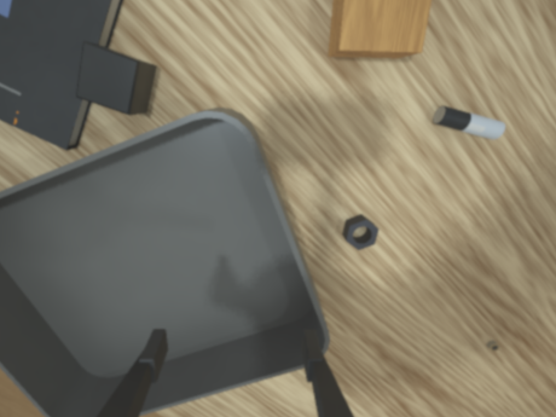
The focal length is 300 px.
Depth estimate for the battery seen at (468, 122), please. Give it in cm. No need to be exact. 23 centimeters
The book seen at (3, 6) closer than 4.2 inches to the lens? nope
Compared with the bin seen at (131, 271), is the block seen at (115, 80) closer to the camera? yep
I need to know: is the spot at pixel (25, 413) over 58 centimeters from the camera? yep
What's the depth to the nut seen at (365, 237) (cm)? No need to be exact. 27 centimeters
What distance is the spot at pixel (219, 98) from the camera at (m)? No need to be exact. 0.22 meters
